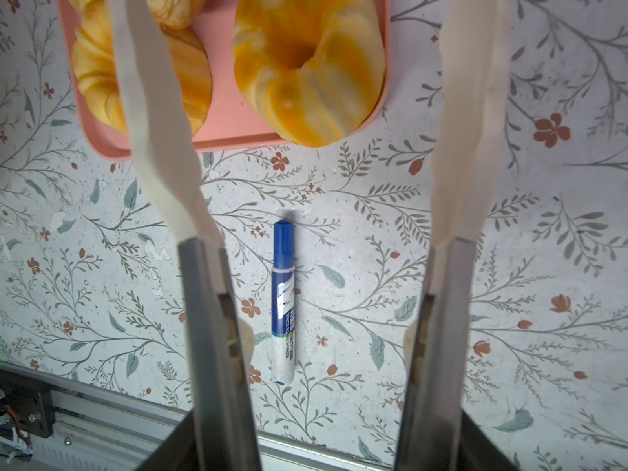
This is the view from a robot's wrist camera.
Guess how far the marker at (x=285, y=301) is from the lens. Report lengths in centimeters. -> 20.9 centimeters
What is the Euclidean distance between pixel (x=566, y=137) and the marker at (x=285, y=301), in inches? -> 8.3 inches
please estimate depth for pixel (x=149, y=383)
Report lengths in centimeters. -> 30.0 centimeters
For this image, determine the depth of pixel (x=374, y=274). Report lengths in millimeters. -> 201 millimeters
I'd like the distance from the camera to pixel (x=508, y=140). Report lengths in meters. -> 0.158 meters
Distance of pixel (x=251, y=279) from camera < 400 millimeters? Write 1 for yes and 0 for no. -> 1
